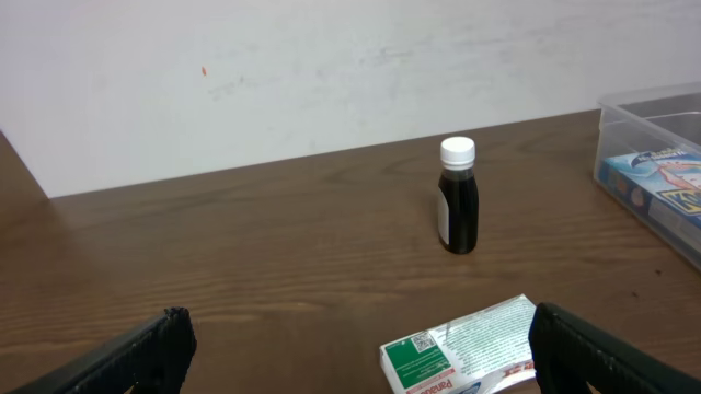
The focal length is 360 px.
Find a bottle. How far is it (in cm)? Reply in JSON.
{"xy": [458, 200], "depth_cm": 32.9}
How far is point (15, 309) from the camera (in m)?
0.39
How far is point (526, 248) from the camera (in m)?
0.35
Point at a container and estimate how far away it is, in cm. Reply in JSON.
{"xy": [648, 151], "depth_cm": 32.9}
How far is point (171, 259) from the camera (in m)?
0.42
